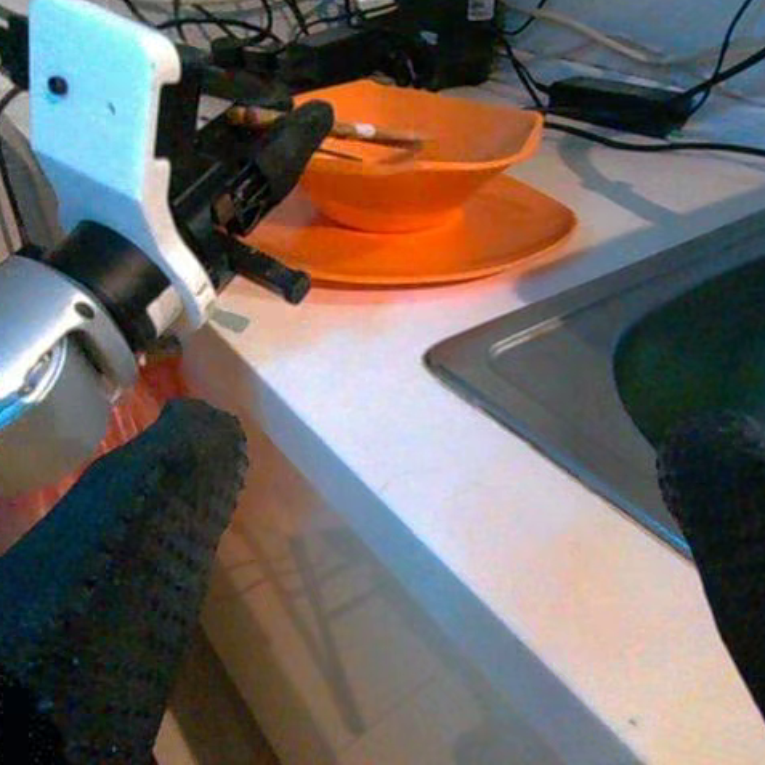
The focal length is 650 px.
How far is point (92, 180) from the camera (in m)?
0.200
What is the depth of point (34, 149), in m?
0.204
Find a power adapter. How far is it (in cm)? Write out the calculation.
Location: (618, 106)
Endpoints: (550, 94), (687, 117)
Apparent span = √((687 − 550)² + (117 − 94)²) = 139 px
True span ≈ 13.5 cm
Distance = focal length × true span ÷ apparent span = 650 × 13.5 ÷ 139 = 63.1 cm
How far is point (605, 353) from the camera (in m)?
0.308
